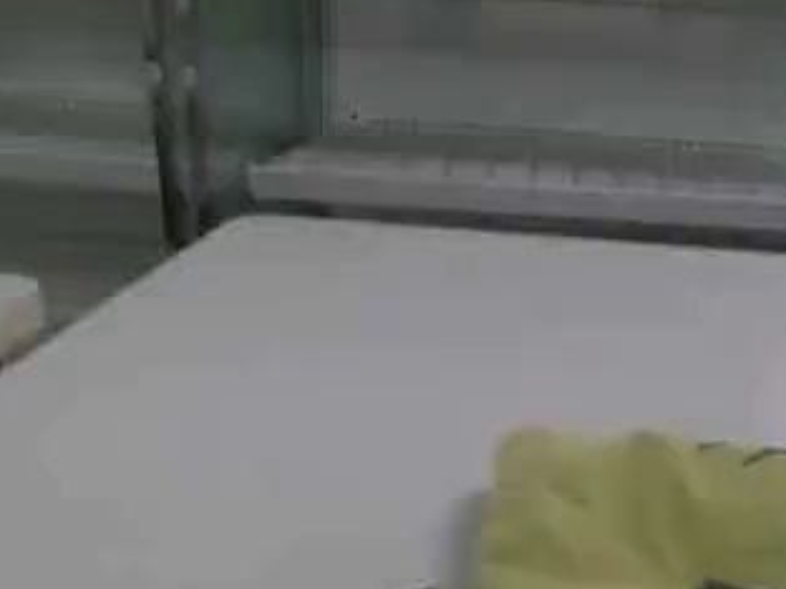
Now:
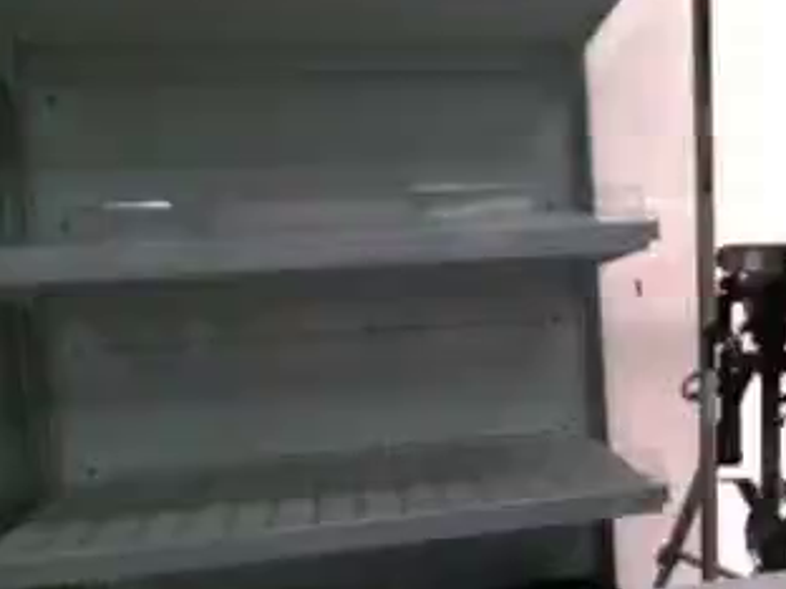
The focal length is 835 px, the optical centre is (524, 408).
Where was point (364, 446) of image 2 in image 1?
[618, 135]
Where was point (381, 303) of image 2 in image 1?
out of view
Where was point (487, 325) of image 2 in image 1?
[777, 18]
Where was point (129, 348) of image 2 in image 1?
out of view
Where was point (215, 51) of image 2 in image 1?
out of view
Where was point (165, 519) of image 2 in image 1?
[428, 164]
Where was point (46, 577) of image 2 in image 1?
[324, 195]
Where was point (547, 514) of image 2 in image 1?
out of view
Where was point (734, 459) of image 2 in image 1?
out of view
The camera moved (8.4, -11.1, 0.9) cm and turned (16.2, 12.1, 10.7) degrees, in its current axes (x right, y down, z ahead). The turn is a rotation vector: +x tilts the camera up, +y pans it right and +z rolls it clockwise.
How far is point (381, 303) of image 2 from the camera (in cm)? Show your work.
In image 1: out of view, so can't triangulate
Depth by eye ≈ 140.4 cm
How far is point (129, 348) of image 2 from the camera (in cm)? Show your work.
In image 1: out of view, so can't triangulate
Depth by eye ≈ 132.7 cm
